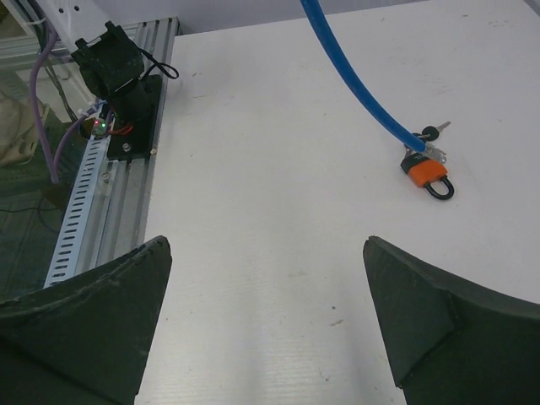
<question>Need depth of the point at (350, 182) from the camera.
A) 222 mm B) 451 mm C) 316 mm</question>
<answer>B</answer>
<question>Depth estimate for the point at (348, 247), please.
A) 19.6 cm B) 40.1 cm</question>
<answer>B</answer>
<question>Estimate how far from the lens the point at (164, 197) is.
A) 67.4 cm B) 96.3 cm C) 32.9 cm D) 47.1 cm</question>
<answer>D</answer>
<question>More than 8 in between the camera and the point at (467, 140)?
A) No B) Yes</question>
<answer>B</answer>
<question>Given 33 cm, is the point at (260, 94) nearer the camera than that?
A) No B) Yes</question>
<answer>A</answer>
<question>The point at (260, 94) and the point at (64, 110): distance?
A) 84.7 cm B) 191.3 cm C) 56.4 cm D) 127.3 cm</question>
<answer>C</answer>
